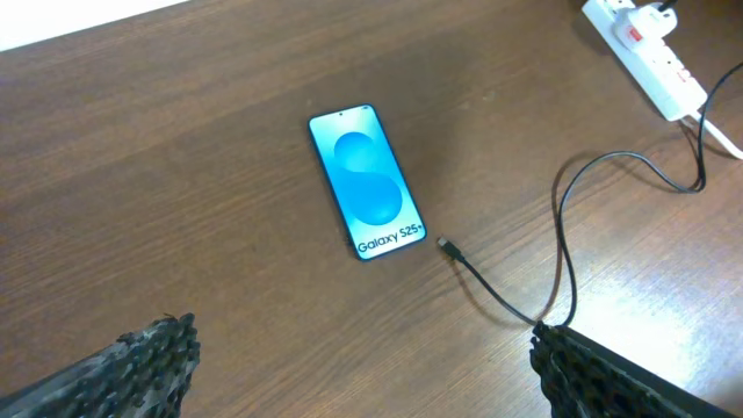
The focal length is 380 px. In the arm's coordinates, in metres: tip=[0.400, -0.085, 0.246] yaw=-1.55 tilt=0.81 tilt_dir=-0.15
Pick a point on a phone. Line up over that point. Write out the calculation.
Phone: pixel (383, 220)
Going straight down, the gripper lands at: (319, 342)
Error right in the picture ≈ 0.056 m
Error up in the picture ≈ 0.114 m
Picture right, in the arm's axes = (cos(yaw), sin(yaw)) = (cos(-1.55), sin(-1.55)) = (0.021, -1.000)
Picture up, in the arm's axes = (-sin(yaw), cos(yaw)) = (1.000, 0.021)
Move = error right × picture right + error up × picture up = 0.056 × (0.021, -1.000) + 0.114 × (1.000, 0.021) = (0.115, -0.054) m
Goal = tip + move = (0.400, -0.085) + (0.115, -0.054) = (0.515, -0.139) m
Length of the move = √(0.115² + (-0.054)²) = 0.127 m
Lined up before the move (within 0.02 m)? 0.127 ≥ 0.02, so no
